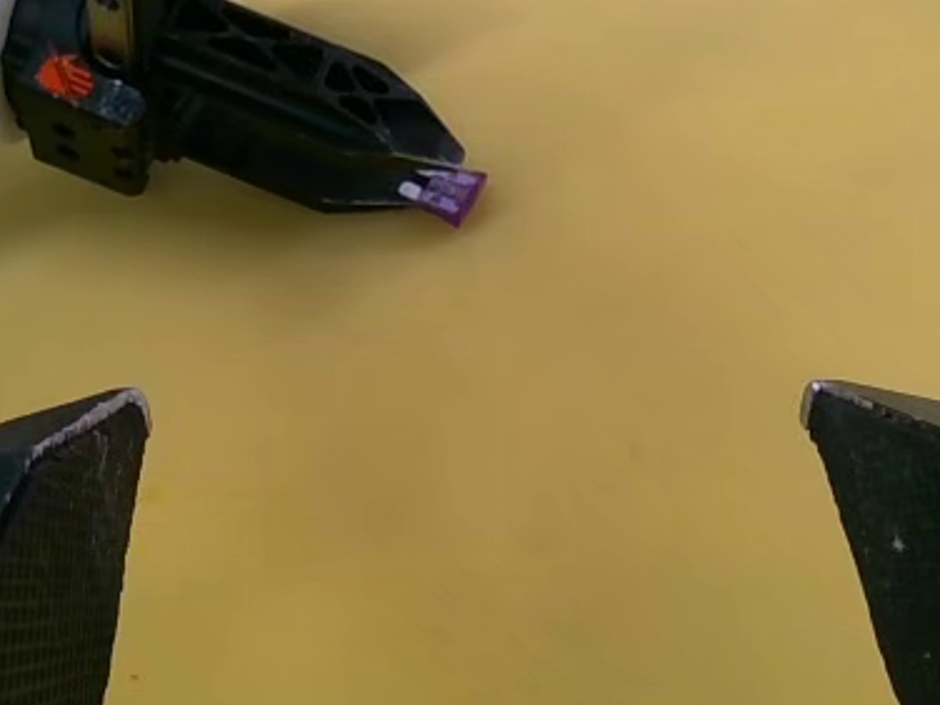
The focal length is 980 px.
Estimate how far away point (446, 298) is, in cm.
23.1
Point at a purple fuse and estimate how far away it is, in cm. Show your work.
Position in the image: (443, 191)
Opposite edges: (419, 173), (474, 203)
Apparent size = √((474 - 419)² + (203 - 173)²) = 63 px
Actual size ≈ 1.6 cm
Depth = focal length · actual size / apparent size = 980 · 1.6 / 63 = 24.9 cm
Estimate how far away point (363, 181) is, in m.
0.242
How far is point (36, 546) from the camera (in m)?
0.072
